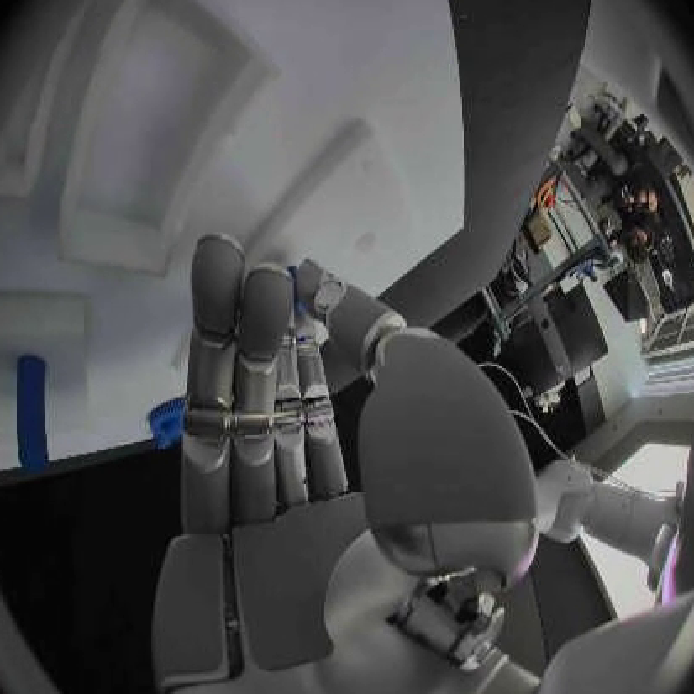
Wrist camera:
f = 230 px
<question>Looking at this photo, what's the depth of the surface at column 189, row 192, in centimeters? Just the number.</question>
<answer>6.5</answer>
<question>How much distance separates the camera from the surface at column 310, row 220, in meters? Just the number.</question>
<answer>0.106</answer>
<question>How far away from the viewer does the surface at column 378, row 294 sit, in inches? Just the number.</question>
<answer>9.6</answer>
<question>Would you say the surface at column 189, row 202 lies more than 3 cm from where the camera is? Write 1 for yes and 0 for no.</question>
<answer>1</answer>
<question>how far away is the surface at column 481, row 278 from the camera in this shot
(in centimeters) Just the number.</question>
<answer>43.8</answer>
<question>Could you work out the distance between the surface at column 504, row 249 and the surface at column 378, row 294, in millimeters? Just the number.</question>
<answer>292</answer>
